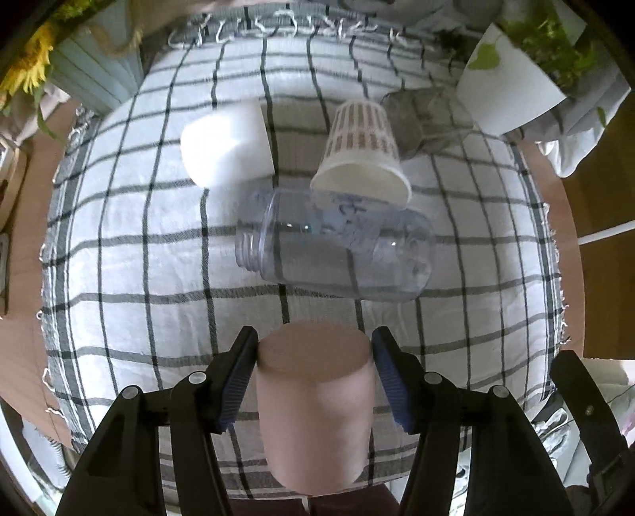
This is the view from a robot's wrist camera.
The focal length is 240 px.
How far back from the lens is the pink cup?
Its depth is about 0.097 meters.

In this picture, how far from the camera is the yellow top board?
I'd need a view that shows the yellow top board, and this one doesn't.

camera to the spot at (264, 76) distance pls
I'd estimate 0.219 meters.

